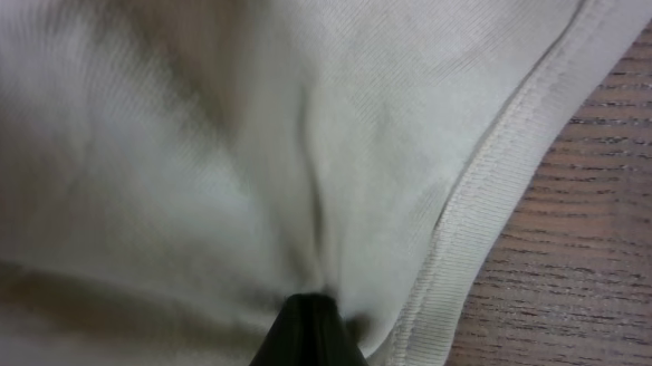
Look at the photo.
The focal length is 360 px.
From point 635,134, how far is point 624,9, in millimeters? Roughly 25 mm
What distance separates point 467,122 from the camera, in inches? Roughly 3.0 in
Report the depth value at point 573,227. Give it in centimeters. Roughly 8.2 cm
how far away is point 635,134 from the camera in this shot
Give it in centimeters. Roughly 7.5 cm
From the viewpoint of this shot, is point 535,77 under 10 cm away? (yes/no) Yes
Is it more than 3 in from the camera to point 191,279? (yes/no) Yes
